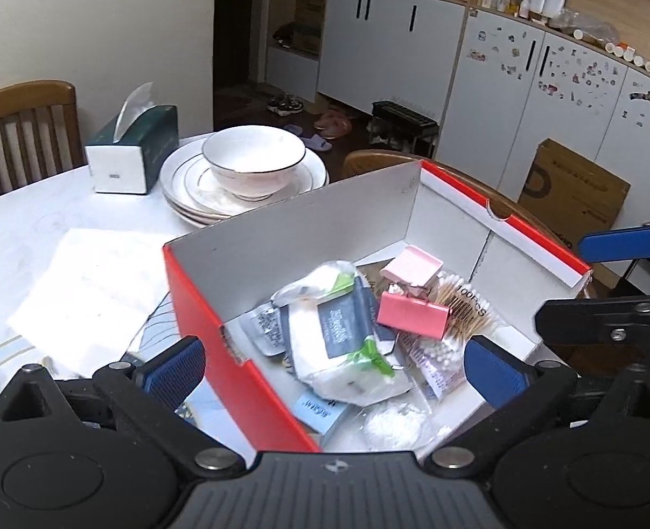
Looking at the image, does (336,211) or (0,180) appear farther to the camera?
(0,180)

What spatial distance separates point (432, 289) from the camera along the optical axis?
0.341 metres

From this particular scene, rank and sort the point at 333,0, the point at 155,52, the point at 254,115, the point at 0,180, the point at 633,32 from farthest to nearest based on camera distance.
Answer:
the point at 254,115 → the point at 333,0 → the point at 633,32 → the point at 155,52 → the point at 0,180

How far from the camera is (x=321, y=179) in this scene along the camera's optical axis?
0.472m

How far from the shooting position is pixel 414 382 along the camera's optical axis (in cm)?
30.2

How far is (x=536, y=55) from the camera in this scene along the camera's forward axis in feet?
4.749

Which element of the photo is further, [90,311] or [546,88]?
[546,88]

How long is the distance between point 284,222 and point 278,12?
2921 millimetres

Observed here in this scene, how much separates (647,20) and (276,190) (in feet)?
6.377

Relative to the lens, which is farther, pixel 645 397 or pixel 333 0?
pixel 333 0

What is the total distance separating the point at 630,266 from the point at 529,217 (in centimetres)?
150.5

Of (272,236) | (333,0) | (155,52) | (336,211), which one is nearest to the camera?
(272,236)

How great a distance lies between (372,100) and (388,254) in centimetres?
206.9

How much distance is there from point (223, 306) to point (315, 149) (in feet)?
6.697

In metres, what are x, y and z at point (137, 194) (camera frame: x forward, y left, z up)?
(0.495, 0.252, 0.091)

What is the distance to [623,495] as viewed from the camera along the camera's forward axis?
4.0 cm

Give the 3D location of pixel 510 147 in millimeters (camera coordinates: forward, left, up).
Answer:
(1736, -892, 554)

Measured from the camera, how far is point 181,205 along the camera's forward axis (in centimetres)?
40.1

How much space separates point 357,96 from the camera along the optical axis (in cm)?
234.2

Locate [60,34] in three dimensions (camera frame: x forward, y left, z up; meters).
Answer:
(0.816, 0.756, 0.630)

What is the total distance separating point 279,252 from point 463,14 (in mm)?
1881

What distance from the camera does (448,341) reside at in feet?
0.945

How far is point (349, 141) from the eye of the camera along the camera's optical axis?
2402 millimetres
